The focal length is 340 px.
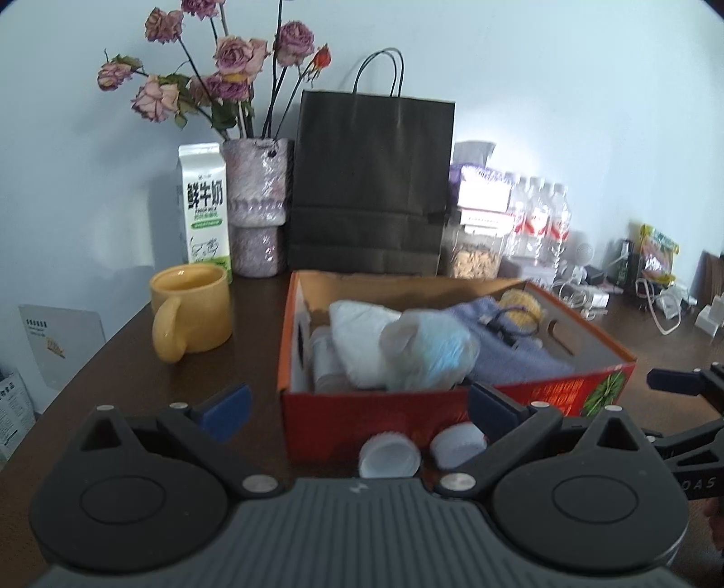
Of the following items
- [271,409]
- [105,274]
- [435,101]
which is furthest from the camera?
[105,274]

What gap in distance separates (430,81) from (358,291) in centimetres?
45.4

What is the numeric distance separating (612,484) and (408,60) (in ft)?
2.279

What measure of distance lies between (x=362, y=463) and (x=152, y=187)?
0.698 m

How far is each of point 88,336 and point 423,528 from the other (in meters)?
1.032

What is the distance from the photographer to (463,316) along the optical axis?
0.345 meters

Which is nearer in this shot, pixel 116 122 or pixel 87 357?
pixel 116 122

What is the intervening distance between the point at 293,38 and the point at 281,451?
49.6 cm

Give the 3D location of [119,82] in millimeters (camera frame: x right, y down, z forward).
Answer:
(-405, -369, 368)

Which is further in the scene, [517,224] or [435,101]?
[517,224]

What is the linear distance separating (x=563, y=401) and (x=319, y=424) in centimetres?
20.0

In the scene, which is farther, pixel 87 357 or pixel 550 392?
pixel 87 357

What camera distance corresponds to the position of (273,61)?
0.385 m

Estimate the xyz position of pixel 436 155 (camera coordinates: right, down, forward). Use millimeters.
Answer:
(124, -237, 503)

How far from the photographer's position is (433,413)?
0.708 ft

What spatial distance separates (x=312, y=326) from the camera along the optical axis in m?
0.426

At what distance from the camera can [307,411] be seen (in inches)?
7.94

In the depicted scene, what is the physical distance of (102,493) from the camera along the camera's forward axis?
4.4cm

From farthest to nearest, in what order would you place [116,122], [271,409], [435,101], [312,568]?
[116,122]
[435,101]
[271,409]
[312,568]

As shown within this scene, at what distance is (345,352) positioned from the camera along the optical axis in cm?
26.2

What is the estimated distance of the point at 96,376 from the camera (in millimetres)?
280

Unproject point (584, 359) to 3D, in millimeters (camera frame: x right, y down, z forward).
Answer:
(256, 66, 320)

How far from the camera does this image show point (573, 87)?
53.9 centimetres
